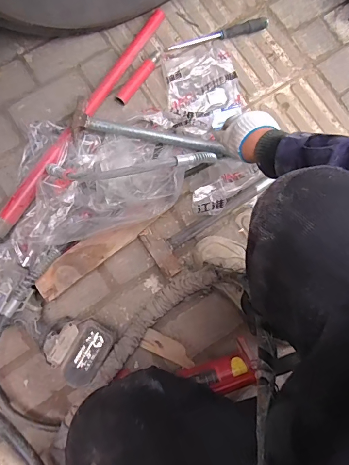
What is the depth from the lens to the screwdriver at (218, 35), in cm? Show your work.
Edge pixels: (166, 48), (268, 22)
Physical span across the view ~ 25.8 cm
Span in pixels = sqrt((268 - 166)**2 + (48 - 22)**2) = 105 px
Focal length ~ 360 px
Depth = focal length * physical span / span in pixels = 360 * 25.8 / 105 = 88.5 cm
